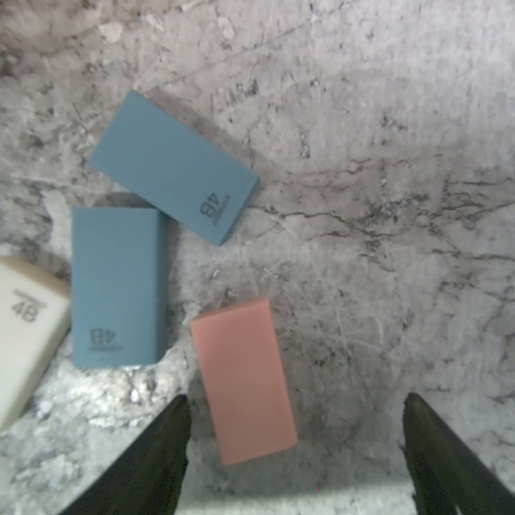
### If the camera were centred on the blue eraser seen at 151,154 and should pan to centre the pink eraser seen at 234,333, which pan direction would be an error, right or left?
Left.

### Is it wrong to say the white eraser seen at 10,326 isn't to the left of the blue eraser seen at 151,154?
Yes.

### If the camera were centred on the pink eraser seen at 234,333 and should pan to centre the white eraser seen at 10,326, which pan direction would be an error, right or left?
Right.

### Viewing this photo on a small screen that starts at the top and scrolls down, which of the blue eraser seen at 151,154 or the white eraser seen at 10,326 comes into view last?
The white eraser.

